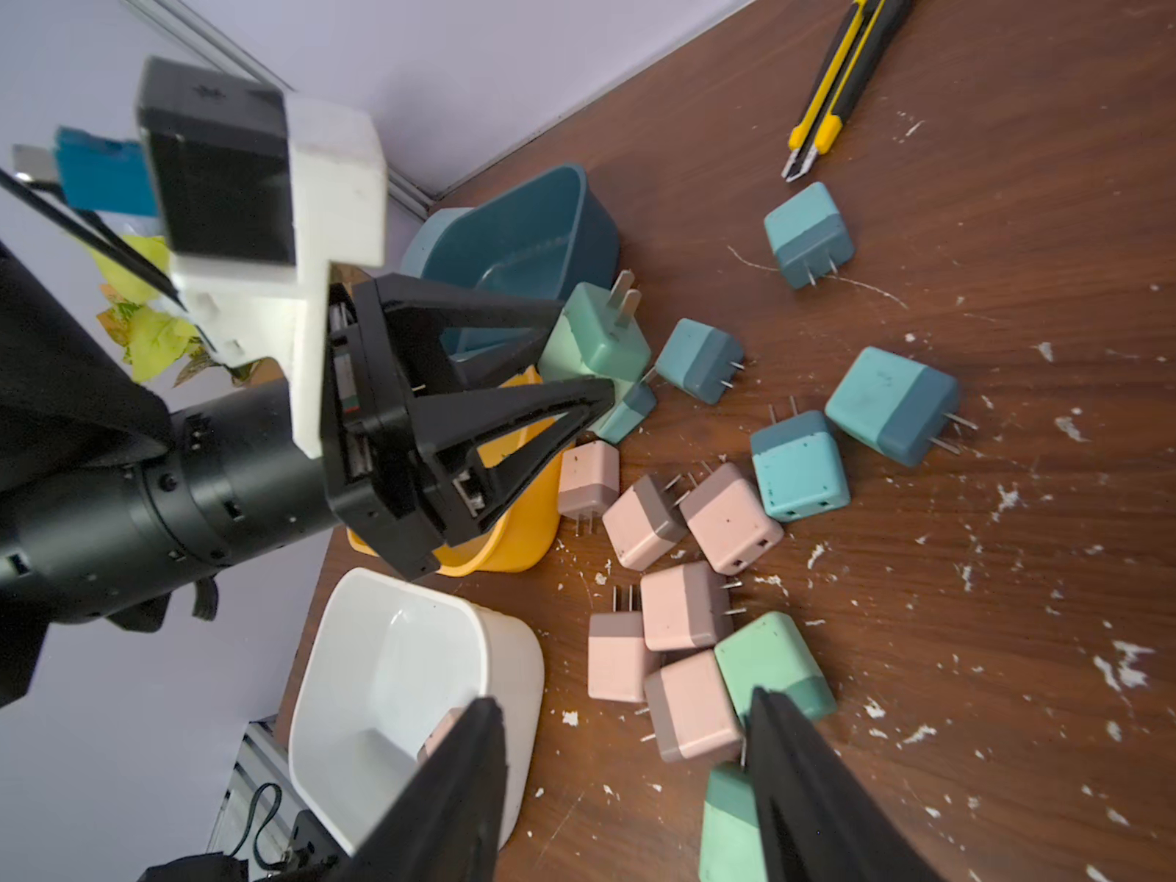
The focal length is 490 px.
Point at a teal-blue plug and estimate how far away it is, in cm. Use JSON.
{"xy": [702, 356], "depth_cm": 32.9}
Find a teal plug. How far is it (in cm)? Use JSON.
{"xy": [893, 402], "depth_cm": 24.4}
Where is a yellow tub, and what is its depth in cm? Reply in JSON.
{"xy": [516, 543], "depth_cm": 36.0}
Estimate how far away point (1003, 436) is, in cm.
23.5
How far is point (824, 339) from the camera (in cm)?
31.0
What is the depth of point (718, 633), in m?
0.268
